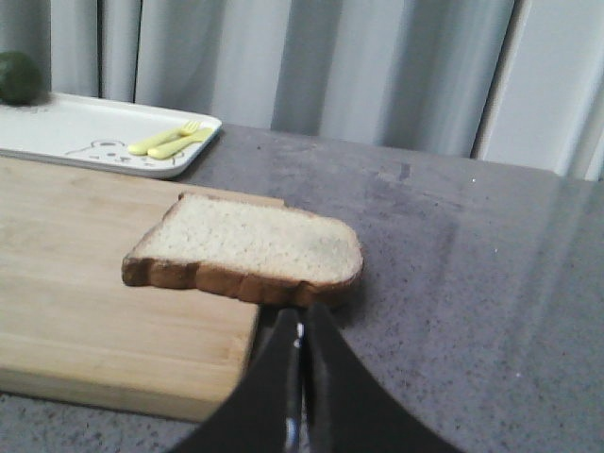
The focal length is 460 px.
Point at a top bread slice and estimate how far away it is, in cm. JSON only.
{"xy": [257, 254], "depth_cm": 28.9}
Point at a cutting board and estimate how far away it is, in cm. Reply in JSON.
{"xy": [87, 339], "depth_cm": 22.3}
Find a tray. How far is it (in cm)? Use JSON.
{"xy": [78, 131], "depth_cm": 57.4}
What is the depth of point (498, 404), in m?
0.24
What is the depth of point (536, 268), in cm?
40.0
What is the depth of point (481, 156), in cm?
73.9
